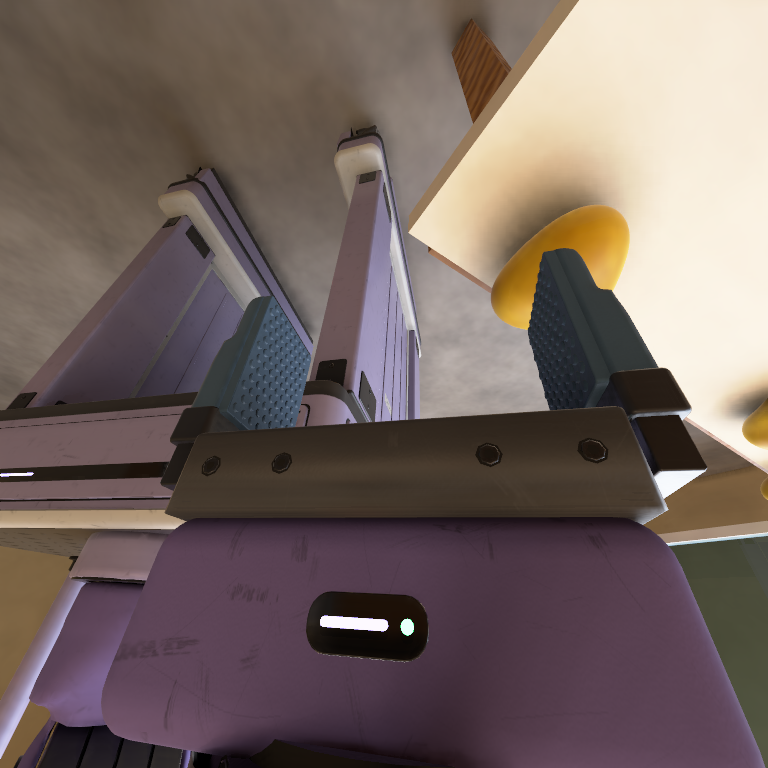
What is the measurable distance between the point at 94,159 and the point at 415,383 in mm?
1116

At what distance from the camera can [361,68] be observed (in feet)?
2.405

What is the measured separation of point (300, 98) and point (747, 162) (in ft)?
2.923

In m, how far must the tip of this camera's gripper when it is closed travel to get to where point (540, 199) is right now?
0.219

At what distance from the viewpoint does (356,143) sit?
28.14 inches

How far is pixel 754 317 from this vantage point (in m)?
0.350

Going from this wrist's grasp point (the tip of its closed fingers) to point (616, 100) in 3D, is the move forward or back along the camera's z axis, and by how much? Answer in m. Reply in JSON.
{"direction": "forward", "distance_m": 0.085}

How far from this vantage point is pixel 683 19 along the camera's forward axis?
18.3 cm

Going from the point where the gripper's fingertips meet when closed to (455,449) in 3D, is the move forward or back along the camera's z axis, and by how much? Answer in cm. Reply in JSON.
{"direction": "back", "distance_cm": 6.5}

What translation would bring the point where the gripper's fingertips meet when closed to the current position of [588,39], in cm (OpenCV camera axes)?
(11.3, -17.6, 6.3)

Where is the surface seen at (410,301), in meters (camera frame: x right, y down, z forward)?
(0.084, -0.262, 1.027)

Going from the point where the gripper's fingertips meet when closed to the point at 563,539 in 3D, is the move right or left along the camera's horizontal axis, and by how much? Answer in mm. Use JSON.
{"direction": "right", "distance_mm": 20}

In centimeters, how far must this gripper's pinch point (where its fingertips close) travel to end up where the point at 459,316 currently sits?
124.8

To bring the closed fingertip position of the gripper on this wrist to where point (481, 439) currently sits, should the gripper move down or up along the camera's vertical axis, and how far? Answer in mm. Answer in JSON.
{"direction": "down", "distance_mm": 38}

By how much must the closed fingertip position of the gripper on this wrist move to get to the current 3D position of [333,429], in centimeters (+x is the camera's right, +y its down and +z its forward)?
(-2.0, 3.8, -5.6)

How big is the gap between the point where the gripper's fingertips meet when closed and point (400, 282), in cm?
87.5

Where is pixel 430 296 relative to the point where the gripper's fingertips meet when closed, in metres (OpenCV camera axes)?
(0.170, -0.308, 1.113)

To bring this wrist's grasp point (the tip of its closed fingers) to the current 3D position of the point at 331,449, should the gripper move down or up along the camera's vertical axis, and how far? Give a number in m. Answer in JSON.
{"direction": "down", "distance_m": 0.042}

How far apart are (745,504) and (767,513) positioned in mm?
107

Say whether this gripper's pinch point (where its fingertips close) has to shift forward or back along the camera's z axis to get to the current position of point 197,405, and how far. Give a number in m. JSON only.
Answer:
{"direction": "back", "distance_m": 0.032}
